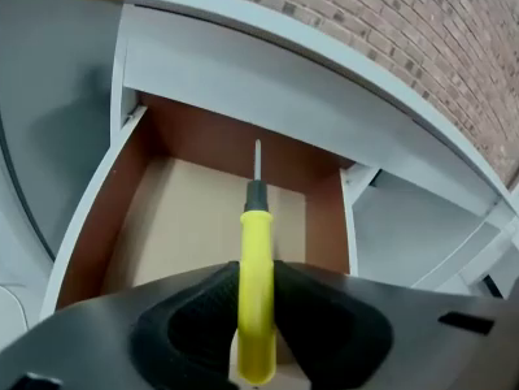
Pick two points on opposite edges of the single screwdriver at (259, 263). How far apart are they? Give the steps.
Physical size: about 1.7 cm
Edges: (240, 263), (273, 263)
Apparent size = 273 - 240 = 33 px
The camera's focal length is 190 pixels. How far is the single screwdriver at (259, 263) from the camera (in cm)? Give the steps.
Depth = focal length * physical size / apparent size = 190 * 1.7 / 33 = 9.8 cm
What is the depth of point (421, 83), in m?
0.66
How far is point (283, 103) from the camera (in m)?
0.18
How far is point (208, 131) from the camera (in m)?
0.25
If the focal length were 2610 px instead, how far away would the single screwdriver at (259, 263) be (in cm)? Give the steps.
Depth = focal length * physical size / apparent size = 2610 * 1.7 / 33 = 134.5 cm
